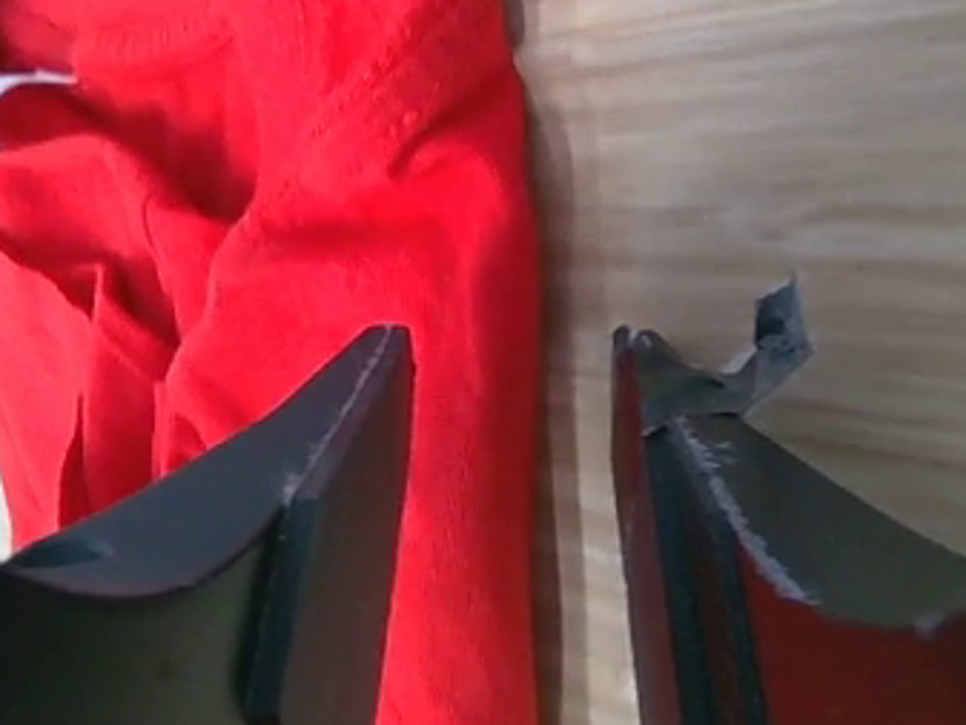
So is the red cloth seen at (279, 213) left of the fingers, or right of them?
[A] right
[B] left
B

Depth estimate for the red cloth, please.
[A] 93 millimeters
[B] 168 millimeters
[C] 52 millimeters
B

